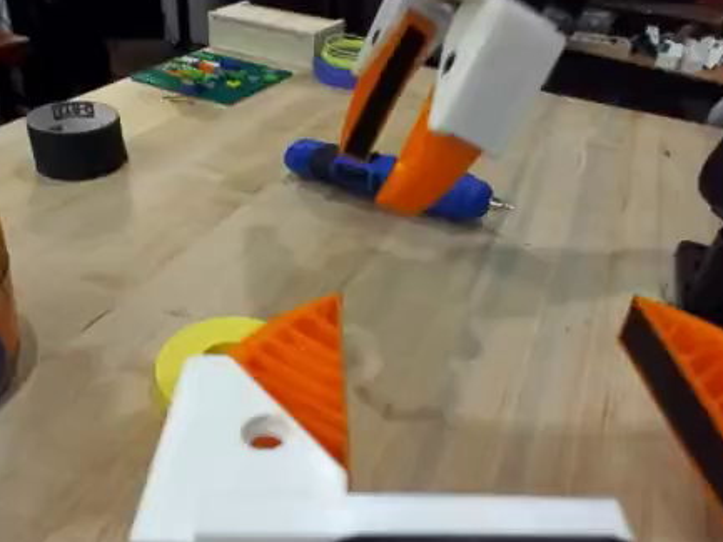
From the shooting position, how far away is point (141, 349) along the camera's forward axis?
1.296 ft

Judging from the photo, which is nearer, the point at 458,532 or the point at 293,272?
the point at 458,532

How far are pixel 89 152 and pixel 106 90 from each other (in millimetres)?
246

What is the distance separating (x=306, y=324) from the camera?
17.2 centimetres

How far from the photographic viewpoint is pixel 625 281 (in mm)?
523

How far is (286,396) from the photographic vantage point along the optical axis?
0.481ft

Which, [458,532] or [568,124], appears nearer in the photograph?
[458,532]

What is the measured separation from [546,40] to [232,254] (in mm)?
321

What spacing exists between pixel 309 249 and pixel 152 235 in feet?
0.435

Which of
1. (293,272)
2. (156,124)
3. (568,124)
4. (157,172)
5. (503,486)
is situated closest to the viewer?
(503,486)

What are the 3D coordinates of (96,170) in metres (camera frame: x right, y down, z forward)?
(-0.255, -0.096, 0.577)

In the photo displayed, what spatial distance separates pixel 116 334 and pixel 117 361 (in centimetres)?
2.7

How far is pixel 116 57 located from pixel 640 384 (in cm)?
216.1

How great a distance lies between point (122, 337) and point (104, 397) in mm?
54

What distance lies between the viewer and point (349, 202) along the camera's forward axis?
0.588 meters

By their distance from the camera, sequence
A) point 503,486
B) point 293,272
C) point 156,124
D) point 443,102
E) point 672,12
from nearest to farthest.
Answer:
point 443,102 → point 503,486 → point 293,272 → point 156,124 → point 672,12

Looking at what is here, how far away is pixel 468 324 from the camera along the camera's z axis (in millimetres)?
452

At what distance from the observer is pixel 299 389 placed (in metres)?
0.150

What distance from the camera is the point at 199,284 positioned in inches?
18.09

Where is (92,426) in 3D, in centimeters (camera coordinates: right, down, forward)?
(-15.3, 8.8, 34.0)

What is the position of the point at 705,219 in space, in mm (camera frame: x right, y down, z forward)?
(351, -53, 634)

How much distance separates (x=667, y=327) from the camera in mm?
176

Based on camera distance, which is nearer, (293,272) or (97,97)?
(293,272)
